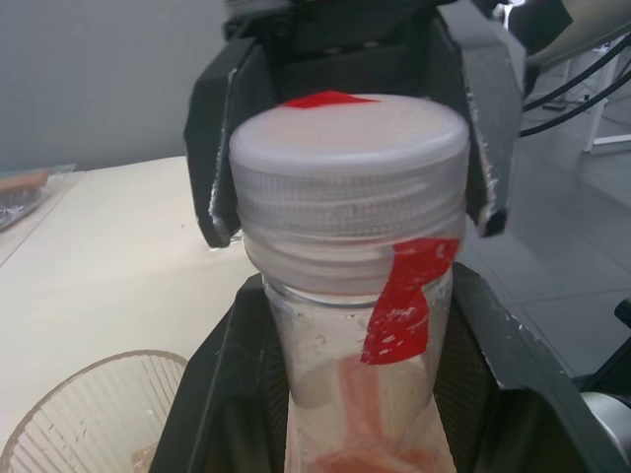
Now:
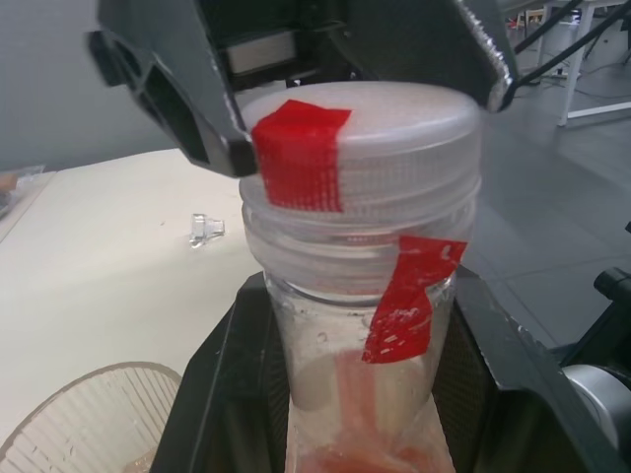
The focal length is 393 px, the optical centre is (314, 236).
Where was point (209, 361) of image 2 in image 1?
on the gripper
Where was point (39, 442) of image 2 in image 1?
[56, 421]
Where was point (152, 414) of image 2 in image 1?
[163, 403]
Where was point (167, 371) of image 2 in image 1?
[181, 361]
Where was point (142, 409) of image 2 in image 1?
[154, 398]
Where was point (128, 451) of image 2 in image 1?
[138, 439]
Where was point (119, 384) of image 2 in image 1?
[135, 371]
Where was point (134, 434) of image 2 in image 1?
[144, 422]
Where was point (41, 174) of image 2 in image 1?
[71, 173]
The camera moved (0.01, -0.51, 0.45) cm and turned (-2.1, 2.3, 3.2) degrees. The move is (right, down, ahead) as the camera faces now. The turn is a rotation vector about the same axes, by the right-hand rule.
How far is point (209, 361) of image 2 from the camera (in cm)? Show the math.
Match in image 1: it moves with the camera, so can't triangulate
Estimated depth ≈ 6.1 cm
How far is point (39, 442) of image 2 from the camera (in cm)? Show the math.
Match in image 1: (56, 421)
Lens distortion: small
With the camera's turn undone = (56, 421) rotated by (2.1, -2.3, -3.2) degrees = (48, 423)
Parallax in y = 423 - 442 = -19 px
Pixels from centre = 423 - 236 = 187 px
Depth = (focal length · move down - pixels from centre · move ahead) / parallax = (393 · (-0.51) - 187 · 0.45) / (-19) = (-200.43 - 84.15) / (-19) = -284.58 / (-19) = 15.0 cm
